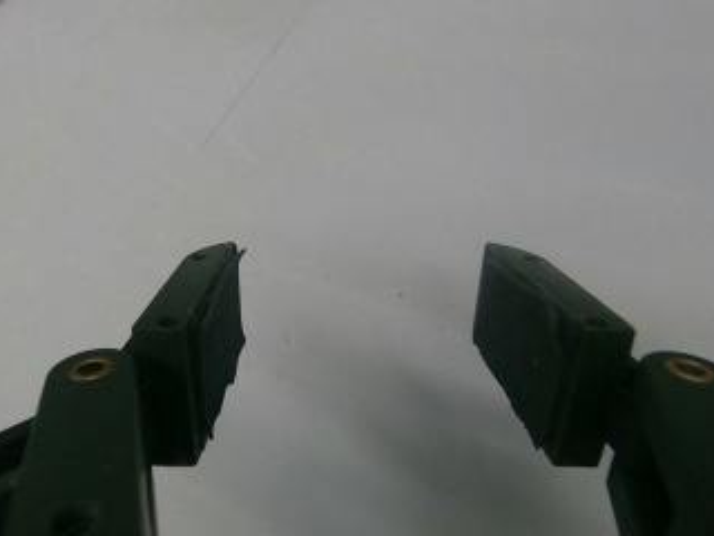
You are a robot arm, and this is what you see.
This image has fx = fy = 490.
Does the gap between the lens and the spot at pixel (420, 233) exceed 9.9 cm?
Yes.
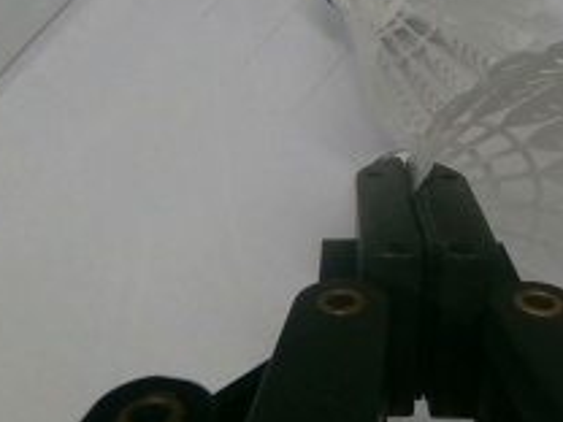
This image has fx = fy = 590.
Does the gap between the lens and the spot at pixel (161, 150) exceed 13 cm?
Yes.
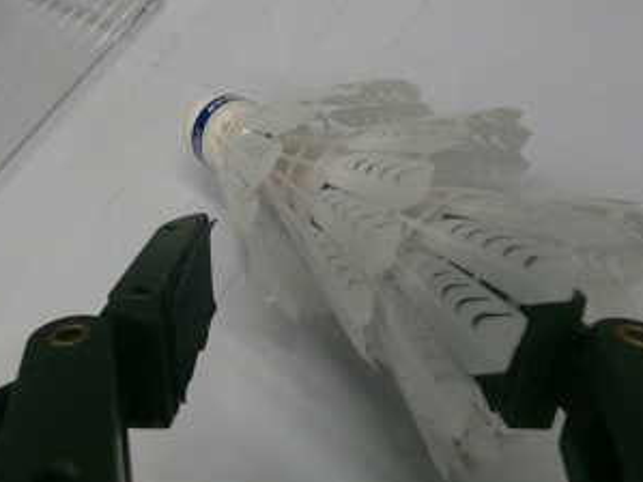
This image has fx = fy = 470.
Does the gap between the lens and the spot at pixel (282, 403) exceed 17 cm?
No.
